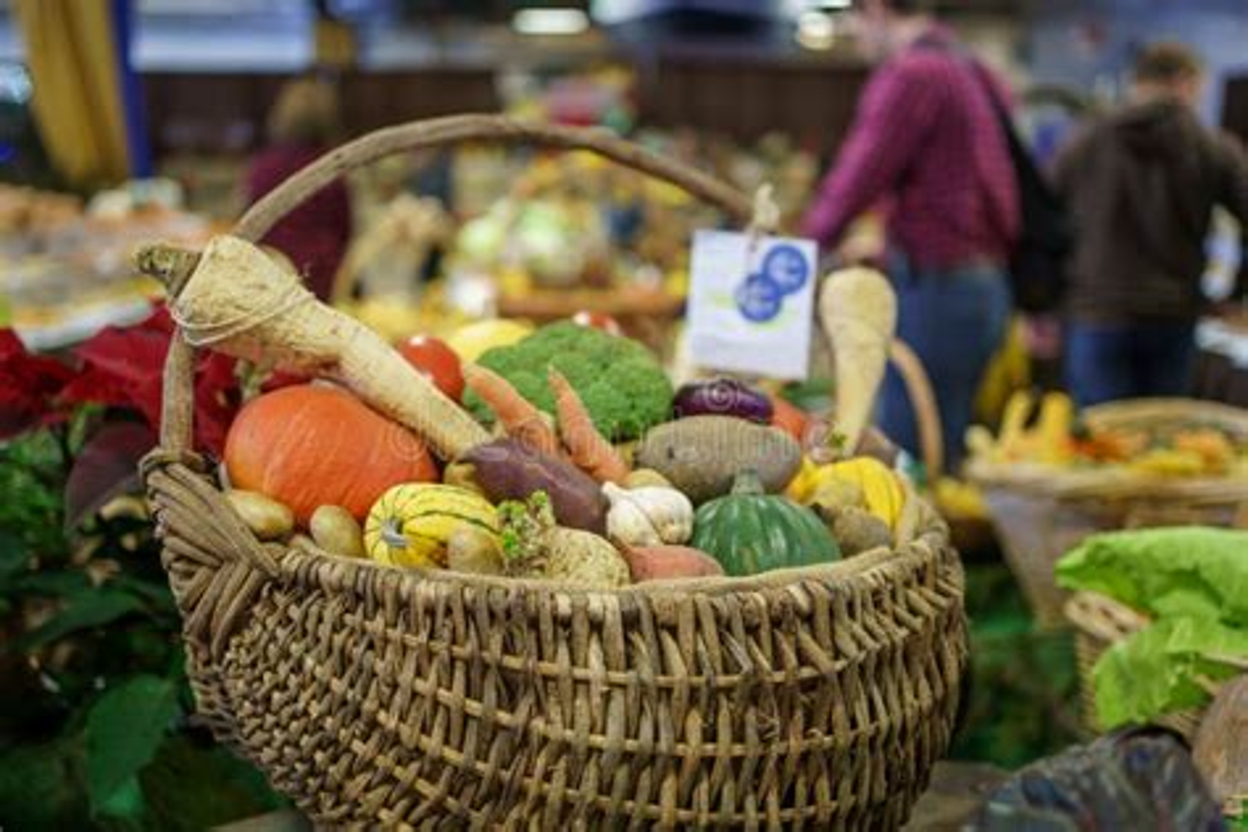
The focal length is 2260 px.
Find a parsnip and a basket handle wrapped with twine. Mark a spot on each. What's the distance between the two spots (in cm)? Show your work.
Parsnip: at (301, 335), depth ≈ 130.3 cm
Basket handle wrapped with twine: at (448, 425), depth ≈ 133.9 cm
Offset across the image ≈ 9.7 cm
Depth offset = 133.9 − 130.3 = 3.6 cm
Total distance = √(offset across the image² + depth offset²) = √(9.7² + 3.6²) = 10.3 cm
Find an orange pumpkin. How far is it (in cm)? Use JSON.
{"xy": [322, 451], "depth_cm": 130.6}
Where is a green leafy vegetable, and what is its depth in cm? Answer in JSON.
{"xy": [591, 375], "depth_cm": 143.8}
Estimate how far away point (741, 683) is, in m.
1.17
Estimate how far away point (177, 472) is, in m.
1.25
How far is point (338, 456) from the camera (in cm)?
131.0
